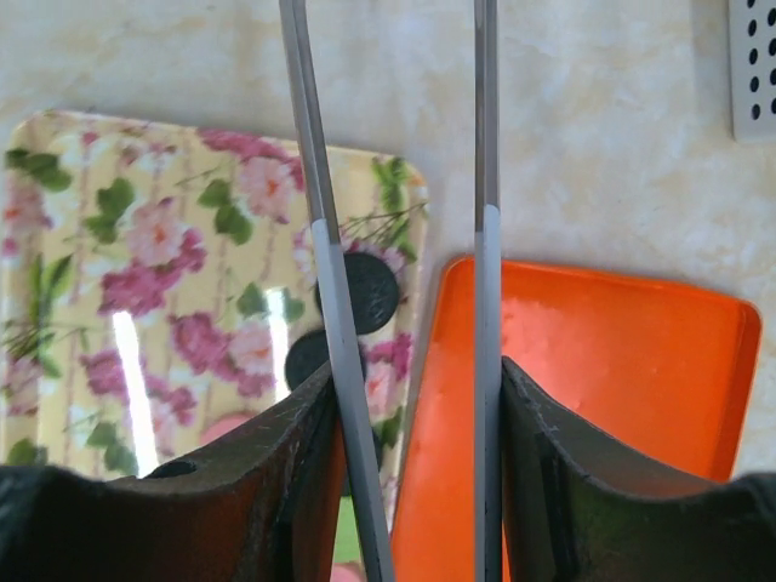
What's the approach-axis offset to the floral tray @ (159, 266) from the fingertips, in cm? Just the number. 11.6
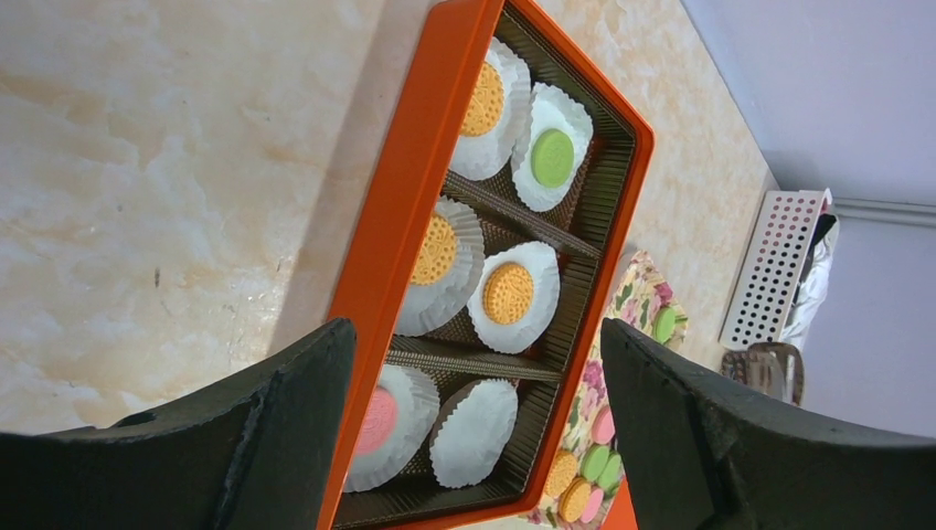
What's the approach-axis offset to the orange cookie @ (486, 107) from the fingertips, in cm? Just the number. 20.0
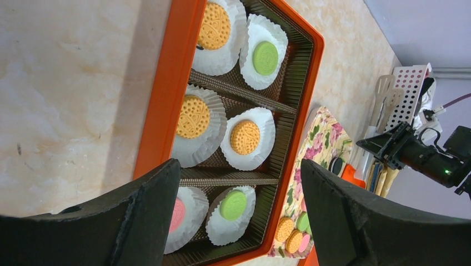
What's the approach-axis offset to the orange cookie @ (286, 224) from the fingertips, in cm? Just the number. 7.9
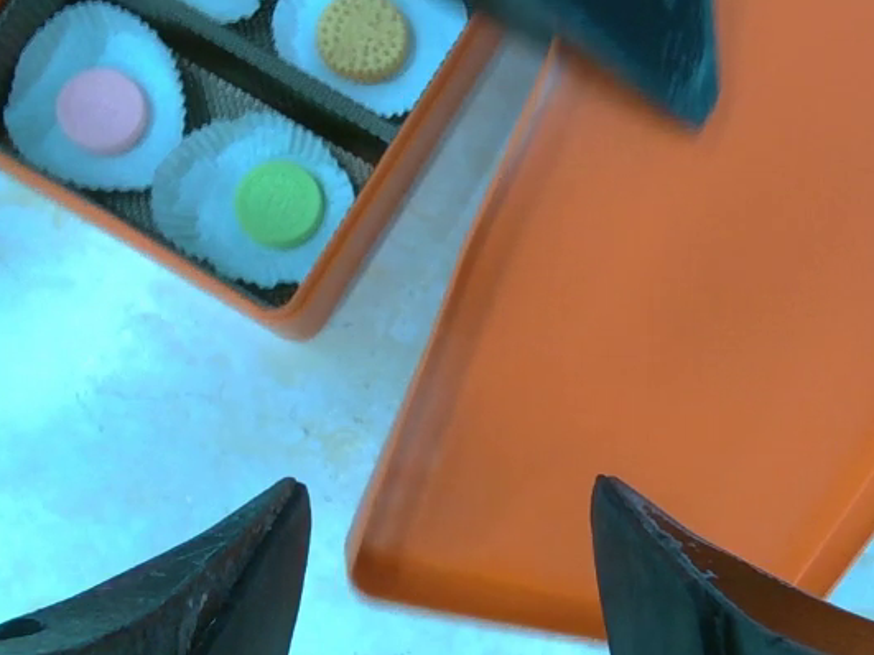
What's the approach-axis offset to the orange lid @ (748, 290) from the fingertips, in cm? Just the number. 9.2
